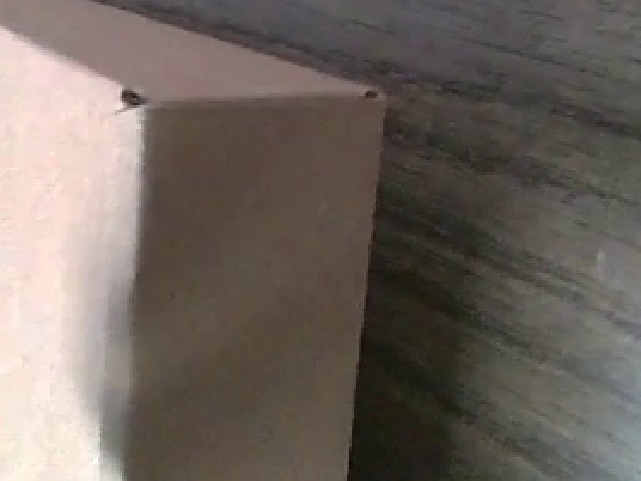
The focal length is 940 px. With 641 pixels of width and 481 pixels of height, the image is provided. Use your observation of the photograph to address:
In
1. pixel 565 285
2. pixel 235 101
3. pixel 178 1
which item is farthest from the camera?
pixel 178 1

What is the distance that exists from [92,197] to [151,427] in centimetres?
2.8

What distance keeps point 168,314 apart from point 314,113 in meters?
0.029

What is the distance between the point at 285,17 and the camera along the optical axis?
0.545ft

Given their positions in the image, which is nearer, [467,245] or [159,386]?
[159,386]

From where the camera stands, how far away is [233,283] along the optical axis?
114mm

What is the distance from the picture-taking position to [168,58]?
12.5cm

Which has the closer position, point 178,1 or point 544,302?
point 544,302

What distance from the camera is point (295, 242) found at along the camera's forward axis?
11.9 cm

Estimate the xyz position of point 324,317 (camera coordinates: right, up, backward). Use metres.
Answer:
(0.000, -0.010, -0.127)

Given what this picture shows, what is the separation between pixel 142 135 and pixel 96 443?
4.0 cm

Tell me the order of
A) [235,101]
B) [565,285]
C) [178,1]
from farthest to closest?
[178,1]
[565,285]
[235,101]

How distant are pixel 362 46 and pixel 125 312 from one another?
0.224ft

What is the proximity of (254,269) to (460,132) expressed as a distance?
0.043 metres

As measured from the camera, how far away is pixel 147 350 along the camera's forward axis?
0.356 ft

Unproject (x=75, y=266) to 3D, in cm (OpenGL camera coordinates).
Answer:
(-3.1, -0.3, -12.0)

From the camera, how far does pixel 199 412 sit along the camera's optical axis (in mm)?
117

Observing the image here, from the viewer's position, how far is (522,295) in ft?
0.447

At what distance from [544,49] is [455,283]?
3.9 centimetres

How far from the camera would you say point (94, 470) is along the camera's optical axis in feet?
0.381

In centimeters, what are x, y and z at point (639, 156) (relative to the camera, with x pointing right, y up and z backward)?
(4.1, 1.1, -11.9)

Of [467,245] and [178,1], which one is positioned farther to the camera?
[178,1]

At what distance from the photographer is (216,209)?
4.26 inches
